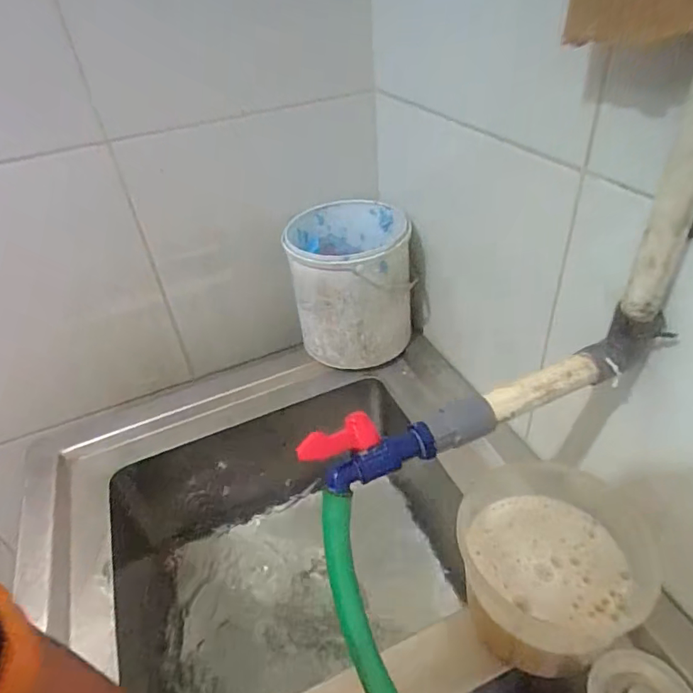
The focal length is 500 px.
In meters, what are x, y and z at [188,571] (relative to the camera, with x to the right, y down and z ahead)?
(-0.215, 0.306, 0.682)

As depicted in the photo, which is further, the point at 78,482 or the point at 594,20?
the point at 78,482

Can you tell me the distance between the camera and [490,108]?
2.308 feet

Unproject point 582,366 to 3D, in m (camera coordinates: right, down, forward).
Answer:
(0.186, 0.016, 0.397)

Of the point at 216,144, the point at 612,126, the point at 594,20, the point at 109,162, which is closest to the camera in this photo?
the point at 594,20

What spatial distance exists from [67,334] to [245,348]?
0.273 meters

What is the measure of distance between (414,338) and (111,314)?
478 millimetres

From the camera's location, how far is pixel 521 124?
2.498ft

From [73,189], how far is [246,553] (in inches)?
21.28

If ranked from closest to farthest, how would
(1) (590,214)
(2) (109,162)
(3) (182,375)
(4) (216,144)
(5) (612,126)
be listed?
1. (5) (612,126)
2. (1) (590,214)
3. (2) (109,162)
4. (4) (216,144)
5. (3) (182,375)

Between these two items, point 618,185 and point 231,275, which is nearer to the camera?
point 618,185

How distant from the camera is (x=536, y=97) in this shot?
696 mm

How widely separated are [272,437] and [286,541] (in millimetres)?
150

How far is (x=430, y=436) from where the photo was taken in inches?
13.97

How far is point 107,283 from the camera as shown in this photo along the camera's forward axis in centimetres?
75.3

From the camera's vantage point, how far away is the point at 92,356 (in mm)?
800

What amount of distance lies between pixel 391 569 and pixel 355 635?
0.395 m

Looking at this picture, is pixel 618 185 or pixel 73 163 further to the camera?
pixel 73 163

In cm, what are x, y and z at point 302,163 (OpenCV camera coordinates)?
(-7.8, -32.5, 89.6)

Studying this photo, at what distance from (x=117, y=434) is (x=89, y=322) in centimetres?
19.3

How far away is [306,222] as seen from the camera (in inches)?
31.24

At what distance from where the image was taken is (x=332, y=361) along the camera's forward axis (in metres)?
0.776

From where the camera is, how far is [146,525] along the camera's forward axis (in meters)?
0.718
